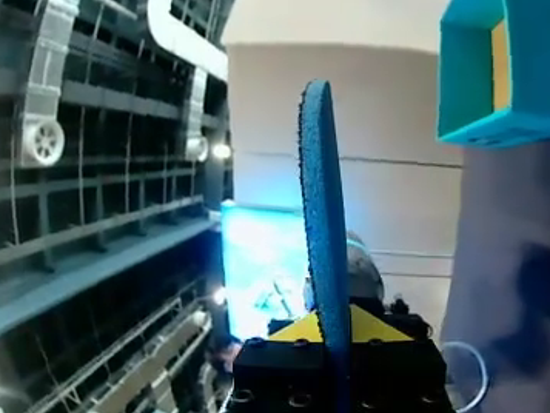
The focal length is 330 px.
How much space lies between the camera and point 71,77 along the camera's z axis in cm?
377.0

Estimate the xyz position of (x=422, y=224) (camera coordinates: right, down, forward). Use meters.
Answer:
(0.905, 0.118, 1.850)

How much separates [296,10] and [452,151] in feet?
4.07

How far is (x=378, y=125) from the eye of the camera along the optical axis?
173.5 centimetres

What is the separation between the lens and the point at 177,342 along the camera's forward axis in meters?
6.50

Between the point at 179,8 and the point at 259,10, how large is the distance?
4625 millimetres

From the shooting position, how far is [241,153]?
2.08 meters

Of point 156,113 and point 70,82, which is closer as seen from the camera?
point 70,82

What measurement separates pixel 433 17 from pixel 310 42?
701 millimetres

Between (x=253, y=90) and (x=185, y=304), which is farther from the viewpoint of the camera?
(x=185, y=304)

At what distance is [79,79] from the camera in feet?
12.89

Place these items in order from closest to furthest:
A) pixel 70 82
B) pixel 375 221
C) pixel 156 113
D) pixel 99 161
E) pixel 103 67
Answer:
pixel 375 221
pixel 70 82
pixel 103 67
pixel 99 161
pixel 156 113

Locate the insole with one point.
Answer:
(319, 193)

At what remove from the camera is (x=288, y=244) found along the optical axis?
1.80m

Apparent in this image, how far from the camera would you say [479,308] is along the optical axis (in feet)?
2.03

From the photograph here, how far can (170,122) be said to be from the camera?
6342 mm

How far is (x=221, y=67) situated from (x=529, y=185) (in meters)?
6.46

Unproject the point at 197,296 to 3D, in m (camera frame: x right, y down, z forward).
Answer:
(-1.886, 2.124, 7.399)
